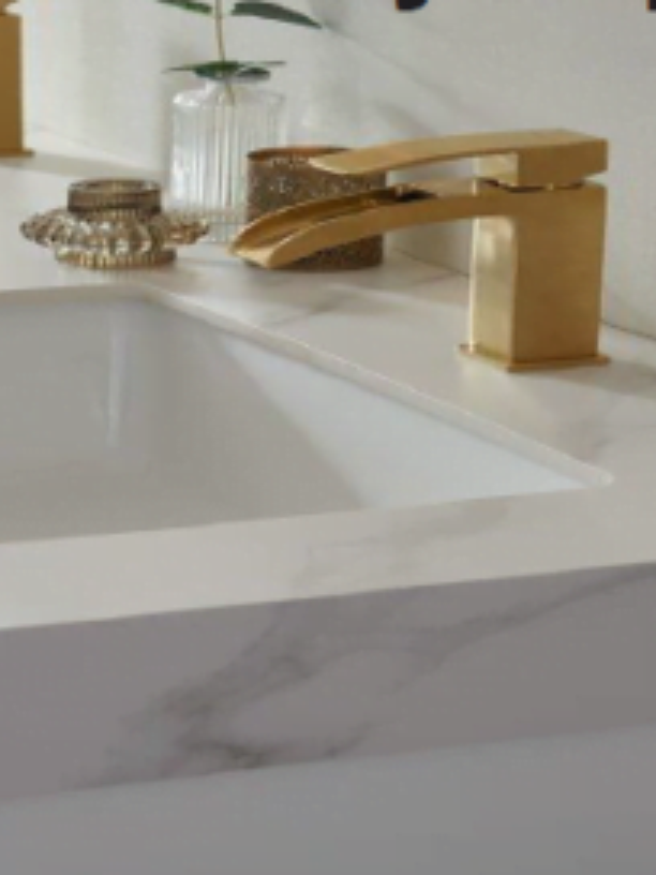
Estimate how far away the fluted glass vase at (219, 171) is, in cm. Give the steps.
Endpoints: (221, 81), (221, 244)
True size ≈ 9.7 cm
Size in the image = 244 − 81 = 163 px
Focal length ≈ 2790 px
Distance from the camera = focal length × true size / size in the image = 2790 × 9.7 / 163 = 166.0 cm
